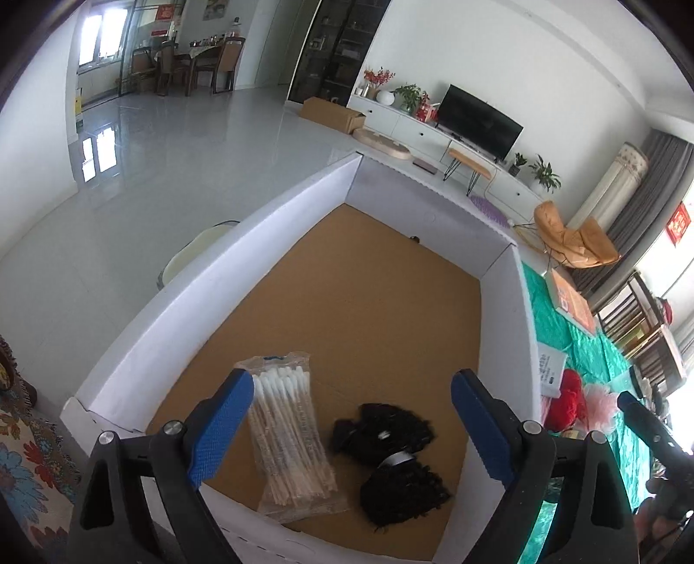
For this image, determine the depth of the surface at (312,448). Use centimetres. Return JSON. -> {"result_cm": 19.5}
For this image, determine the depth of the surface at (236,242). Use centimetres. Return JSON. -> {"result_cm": 20.1}
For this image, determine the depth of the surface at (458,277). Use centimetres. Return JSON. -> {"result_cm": 41.9}
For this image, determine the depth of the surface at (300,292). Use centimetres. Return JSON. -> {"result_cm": 29.4}
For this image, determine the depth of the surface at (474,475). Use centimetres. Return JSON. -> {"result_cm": 19.7}
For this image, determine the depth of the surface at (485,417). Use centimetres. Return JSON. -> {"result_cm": 7.6}
